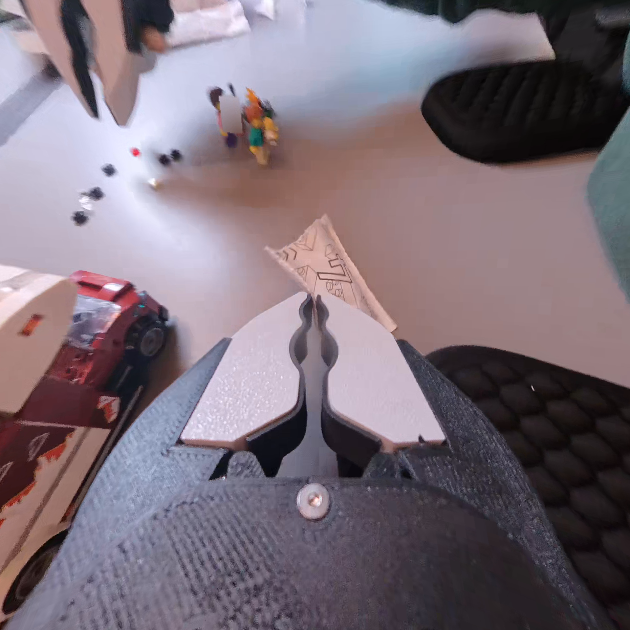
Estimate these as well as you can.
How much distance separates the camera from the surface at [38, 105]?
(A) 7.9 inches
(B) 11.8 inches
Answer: (B) 11.8 inches
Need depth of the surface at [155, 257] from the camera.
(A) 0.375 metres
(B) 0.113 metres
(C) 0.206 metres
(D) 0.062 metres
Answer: (C) 0.206 metres
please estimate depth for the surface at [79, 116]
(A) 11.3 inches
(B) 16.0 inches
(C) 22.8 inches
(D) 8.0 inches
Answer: (A) 11.3 inches
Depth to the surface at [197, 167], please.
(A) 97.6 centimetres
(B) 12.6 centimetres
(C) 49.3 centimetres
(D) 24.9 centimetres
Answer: (D) 24.9 centimetres
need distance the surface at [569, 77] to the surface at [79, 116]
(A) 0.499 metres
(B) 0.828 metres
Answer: (A) 0.499 metres
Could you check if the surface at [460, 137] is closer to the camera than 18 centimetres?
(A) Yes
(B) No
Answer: (B) No
